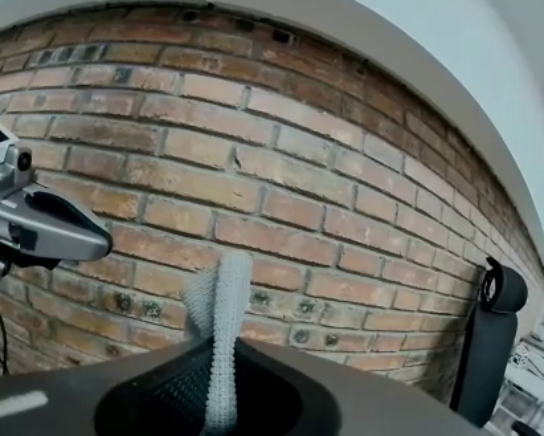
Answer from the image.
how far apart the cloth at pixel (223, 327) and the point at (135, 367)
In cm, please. Somewhere around 5 cm.
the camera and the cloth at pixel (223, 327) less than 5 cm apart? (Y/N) N.
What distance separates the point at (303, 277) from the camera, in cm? I'd estimate 37 cm.
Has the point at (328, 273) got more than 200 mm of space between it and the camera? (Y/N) Y.
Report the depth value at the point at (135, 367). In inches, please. The depth is 2 in.
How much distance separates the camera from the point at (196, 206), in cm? Estimated at 32 cm.
